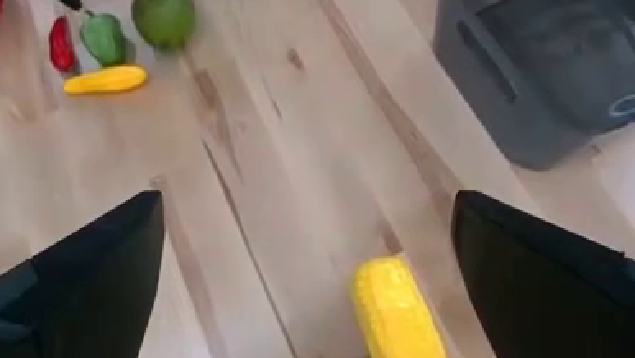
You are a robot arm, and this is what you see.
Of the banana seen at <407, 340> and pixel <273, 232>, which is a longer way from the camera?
Pixel <273, 232>.
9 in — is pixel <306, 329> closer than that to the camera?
No.
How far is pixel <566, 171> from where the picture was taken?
355 mm.
